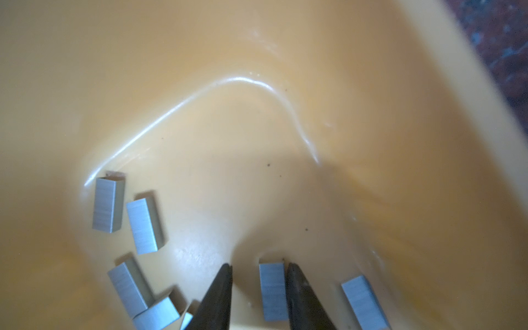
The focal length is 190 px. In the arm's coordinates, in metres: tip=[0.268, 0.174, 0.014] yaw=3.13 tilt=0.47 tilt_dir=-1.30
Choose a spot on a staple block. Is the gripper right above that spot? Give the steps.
Staple block: pixel (273, 288)
Going straight down, the gripper lands at: (256, 268)
Offset right in the image ≈ 0.009 m
Offset up in the image ≈ -0.008 m
Image right, in the arm's axes = (cos(yaw), sin(yaw)) = (cos(3.13), sin(3.13)) = (-1.000, 0.012)
Image up, in the arm's axes = (-sin(yaw), cos(yaw)) = (-0.012, -1.000)
Move = offset right * image right + offset up * image up = 0.009 * (-1.000, 0.012) + (-0.008) * (-0.012, -1.000) = (-0.009, 0.008) m
Target = tip + move = (0.268, 0.174) + (-0.009, 0.008) = (0.259, 0.182) m
Length of the move = sqrt((-0.009)^2 + 0.008^2) = 0.012 m
Lined up (within 0.02 m)? 0.012 < 0.02, so yes
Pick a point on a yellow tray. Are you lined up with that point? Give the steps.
Yellow tray: pixel (257, 128)
Going straight down, the gripper lands at: (256, 268)
Offset right in the image ≈ 0.001 m
Offset up in the image ≈ 0.068 m
Image right, in the arm's axes = (cos(yaw), sin(yaw)) = (cos(3.13), sin(3.13)) = (-1.000, 0.012)
Image up, in the arm's axes = (-sin(yaw), cos(yaw)) = (-0.012, -1.000)
Move = offset right * image right + offset up * image up = 0.001 * (-1.000, 0.012) + 0.068 * (-0.012, -1.000) = (-0.002, -0.068) m
Target = tip + move = (0.268, 0.174) + (-0.002, -0.068) = (0.266, 0.106) m
Length of the move = sqrt((-0.002)^2 + (-0.068)^2) = 0.068 m
Lined up (within 0.02 m)? 0.068 >= 0.02, so no
